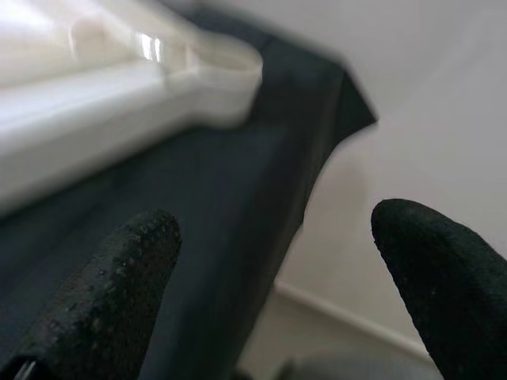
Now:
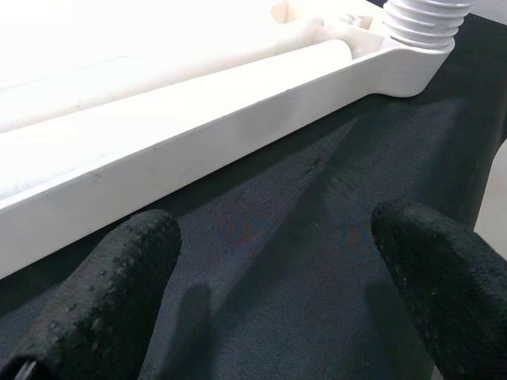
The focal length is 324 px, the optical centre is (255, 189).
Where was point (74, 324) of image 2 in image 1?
on the gripper
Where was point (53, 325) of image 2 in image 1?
on the gripper
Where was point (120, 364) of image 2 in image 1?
on the gripper
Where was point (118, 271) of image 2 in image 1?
on the gripper
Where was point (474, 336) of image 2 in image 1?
on the gripper
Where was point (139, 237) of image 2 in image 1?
on the gripper
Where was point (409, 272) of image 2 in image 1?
on the gripper
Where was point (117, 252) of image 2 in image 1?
on the gripper
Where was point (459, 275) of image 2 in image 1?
on the gripper
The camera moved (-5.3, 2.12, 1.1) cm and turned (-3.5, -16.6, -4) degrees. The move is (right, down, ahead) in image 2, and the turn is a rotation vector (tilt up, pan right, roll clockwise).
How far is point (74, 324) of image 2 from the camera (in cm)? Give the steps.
In image 1: it moves with the camera, so can't triangulate
Depth ~ 5.4 cm
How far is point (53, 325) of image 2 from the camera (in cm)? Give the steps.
In image 1: it moves with the camera, so can't triangulate
Depth ~ 5.4 cm
